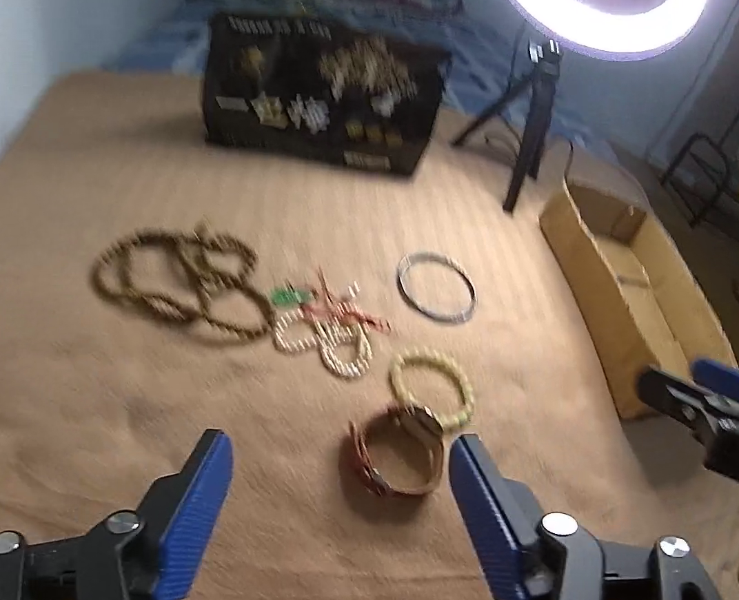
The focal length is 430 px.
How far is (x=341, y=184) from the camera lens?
41.5cm

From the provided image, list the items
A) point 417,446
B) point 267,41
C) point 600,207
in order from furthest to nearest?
point 600,207 → point 267,41 → point 417,446

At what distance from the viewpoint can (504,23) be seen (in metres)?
1.390

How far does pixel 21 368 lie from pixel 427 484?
28.5 cm

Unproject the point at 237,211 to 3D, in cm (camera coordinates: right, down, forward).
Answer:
(-11.5, -8.0, 35.6)

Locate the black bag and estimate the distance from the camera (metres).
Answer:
(325, 92), 0.384 metres

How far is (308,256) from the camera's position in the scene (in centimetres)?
34.3

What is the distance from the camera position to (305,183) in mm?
402

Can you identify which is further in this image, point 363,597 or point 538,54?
point 538,54

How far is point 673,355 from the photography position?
385mm

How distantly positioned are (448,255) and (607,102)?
1.926 m

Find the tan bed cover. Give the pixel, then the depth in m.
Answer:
[76, 459], 0.197 m

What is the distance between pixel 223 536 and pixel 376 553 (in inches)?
3.52

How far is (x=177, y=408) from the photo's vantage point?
238 mm

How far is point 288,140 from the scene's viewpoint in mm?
412

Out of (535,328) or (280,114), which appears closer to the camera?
(535,328)

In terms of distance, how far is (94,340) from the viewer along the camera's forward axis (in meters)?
0.246

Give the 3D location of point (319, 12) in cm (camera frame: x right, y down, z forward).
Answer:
(-10.9, -72.7, 88.8)

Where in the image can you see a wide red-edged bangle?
(397, 459)

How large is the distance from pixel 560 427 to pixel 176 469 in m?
0.279
